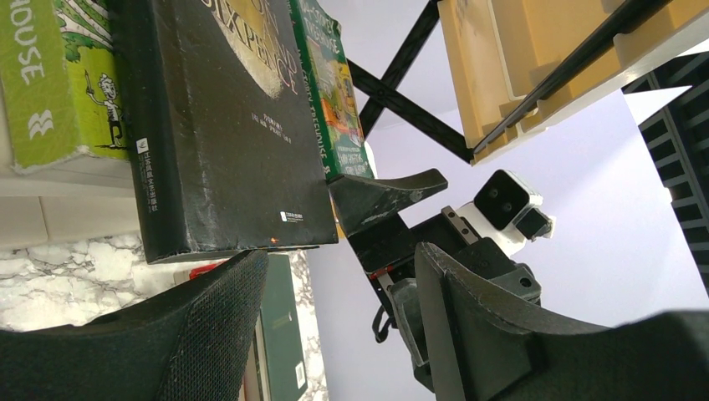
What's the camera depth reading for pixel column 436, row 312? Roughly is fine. 11 centimetres
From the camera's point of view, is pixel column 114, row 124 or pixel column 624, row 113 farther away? pixel column 624, row 113
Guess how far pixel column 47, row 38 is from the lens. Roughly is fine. 9 centimetres
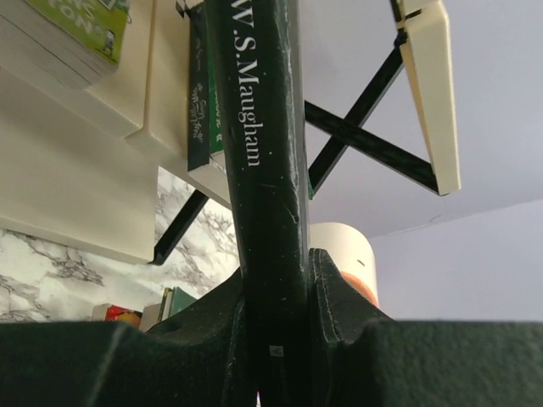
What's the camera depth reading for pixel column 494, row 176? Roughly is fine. 81 centimetres
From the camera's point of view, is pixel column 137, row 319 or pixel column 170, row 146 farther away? pixel column 137, row 319
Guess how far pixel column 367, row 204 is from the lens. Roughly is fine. 92 centimetres
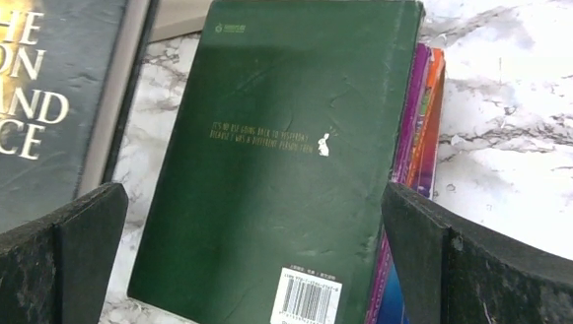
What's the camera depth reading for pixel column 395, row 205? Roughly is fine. 14 centimetres
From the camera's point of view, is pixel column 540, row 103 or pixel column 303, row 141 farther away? pixel column 540, row 103
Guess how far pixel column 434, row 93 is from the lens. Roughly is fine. 29 centimetres
